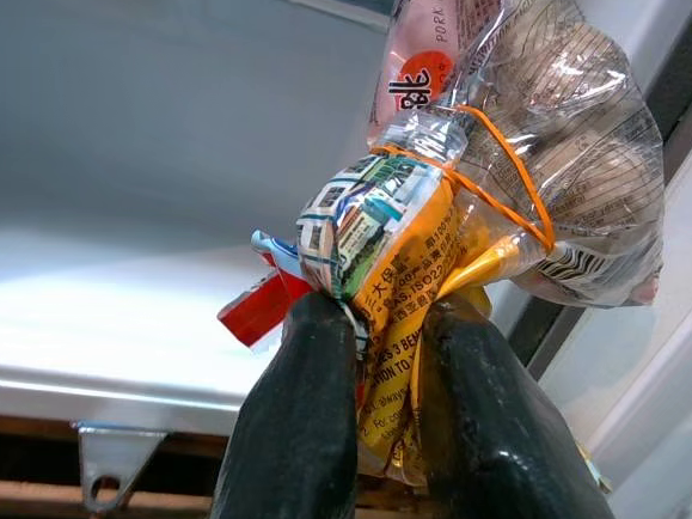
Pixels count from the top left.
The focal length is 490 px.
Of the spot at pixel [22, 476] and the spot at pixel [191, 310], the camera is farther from the spot at pixel [191, 310].
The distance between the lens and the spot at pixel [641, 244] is 0.10 m.
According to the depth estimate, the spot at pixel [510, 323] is 0.19 m from the camera.
